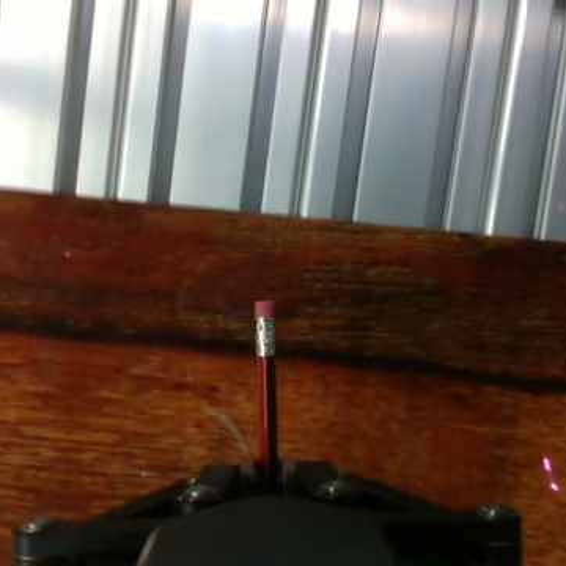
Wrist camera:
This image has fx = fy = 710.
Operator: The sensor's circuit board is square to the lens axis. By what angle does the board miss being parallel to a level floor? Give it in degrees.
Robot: 2
